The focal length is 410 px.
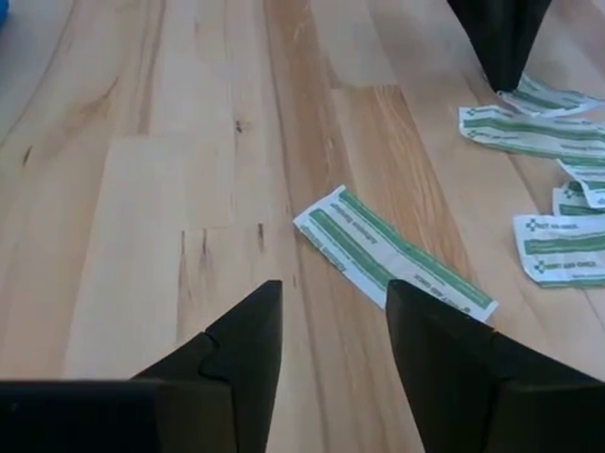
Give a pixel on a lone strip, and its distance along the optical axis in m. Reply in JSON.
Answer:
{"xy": [390, 247], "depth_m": 0.188}

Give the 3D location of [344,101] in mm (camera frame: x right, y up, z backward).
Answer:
(26, 76, -248)

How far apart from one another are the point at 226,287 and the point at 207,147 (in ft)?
0.29

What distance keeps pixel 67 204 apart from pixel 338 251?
5.39 inches

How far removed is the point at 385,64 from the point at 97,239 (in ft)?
0.67

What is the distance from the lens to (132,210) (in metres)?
0.20

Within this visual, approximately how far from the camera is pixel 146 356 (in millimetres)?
160

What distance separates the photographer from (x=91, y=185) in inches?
8.26

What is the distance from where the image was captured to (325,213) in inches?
7.67

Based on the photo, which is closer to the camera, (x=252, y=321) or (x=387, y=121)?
(x=252, y=321)

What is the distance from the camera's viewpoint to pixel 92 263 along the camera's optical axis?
18.3 cm

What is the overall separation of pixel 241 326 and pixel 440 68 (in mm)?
249

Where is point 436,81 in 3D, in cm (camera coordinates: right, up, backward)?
(8.5, 9.3, -26.0)

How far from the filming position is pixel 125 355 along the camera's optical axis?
0.16 m

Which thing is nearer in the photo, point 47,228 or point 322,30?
point 47,228

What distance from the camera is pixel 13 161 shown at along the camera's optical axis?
22.0cm

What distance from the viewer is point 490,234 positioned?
0.631 ft

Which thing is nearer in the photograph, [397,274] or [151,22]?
[397,274]
